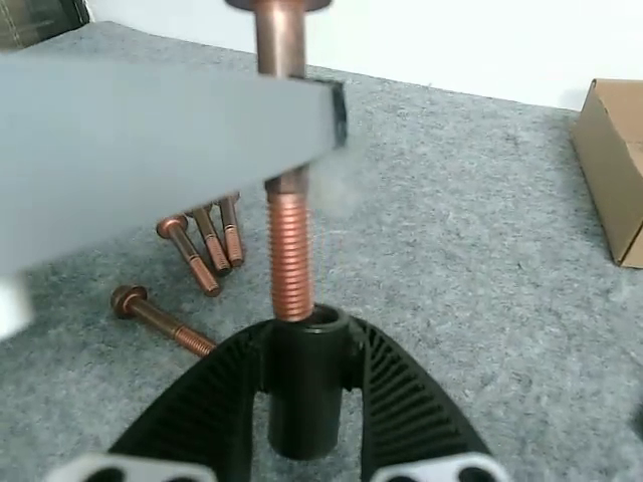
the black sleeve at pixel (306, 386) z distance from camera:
10.4 cm
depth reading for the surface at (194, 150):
6.2 cm
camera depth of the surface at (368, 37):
47.7 cm
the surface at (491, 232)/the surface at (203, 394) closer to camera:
the surface at (203, 394)
